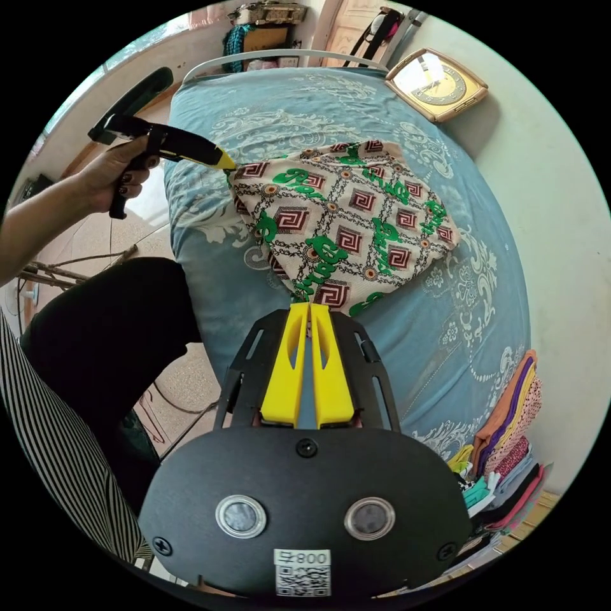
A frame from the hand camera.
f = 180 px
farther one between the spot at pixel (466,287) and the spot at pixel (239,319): the spot at pixel (466,287)
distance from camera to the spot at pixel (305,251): 25.3 cm
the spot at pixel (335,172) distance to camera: 27.2 cm
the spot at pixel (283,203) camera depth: 25.2 cm
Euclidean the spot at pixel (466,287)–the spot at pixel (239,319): 44.6 cm
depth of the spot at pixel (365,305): 26.5 cm
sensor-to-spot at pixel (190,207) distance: 23.7 cm
